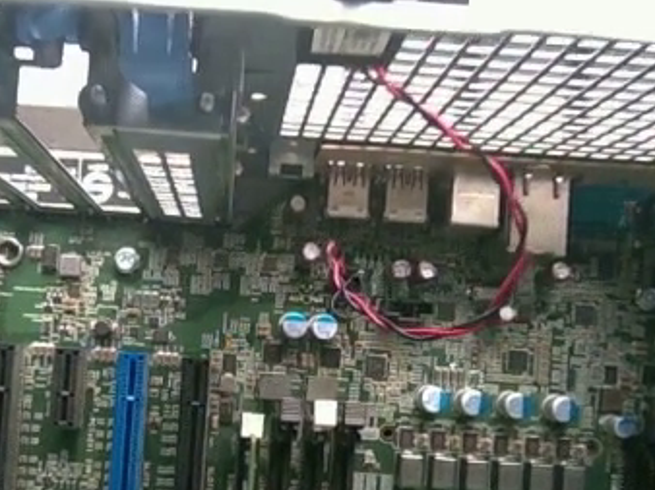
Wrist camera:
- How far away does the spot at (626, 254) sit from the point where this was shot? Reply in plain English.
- The distance between the lens and the spot at (626, 254) is 26.7 cm.
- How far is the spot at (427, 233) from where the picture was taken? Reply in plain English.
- The spot at (427, 233) has a depth from the camera of 25.4 cm.
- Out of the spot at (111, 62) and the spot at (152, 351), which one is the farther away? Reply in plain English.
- From the camera's viewpoint, the farther of the spot at (111, 62) and the spot at (152, 351) is the spot at (152, 351).
